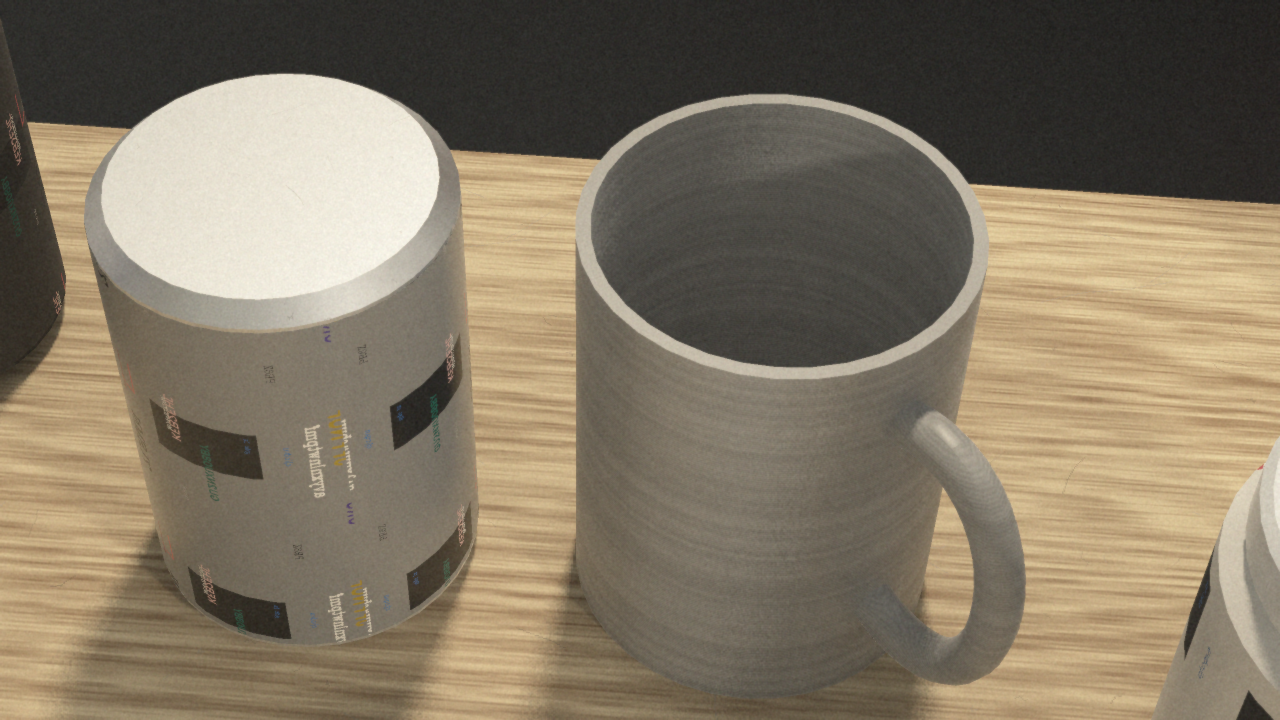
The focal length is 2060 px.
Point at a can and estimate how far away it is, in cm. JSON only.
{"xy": [293, 352], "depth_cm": 39.0}
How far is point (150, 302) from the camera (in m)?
0.39
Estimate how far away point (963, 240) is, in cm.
41.7
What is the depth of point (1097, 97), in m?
1.57
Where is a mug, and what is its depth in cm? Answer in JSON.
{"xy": [781, 468], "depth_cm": 39.9}
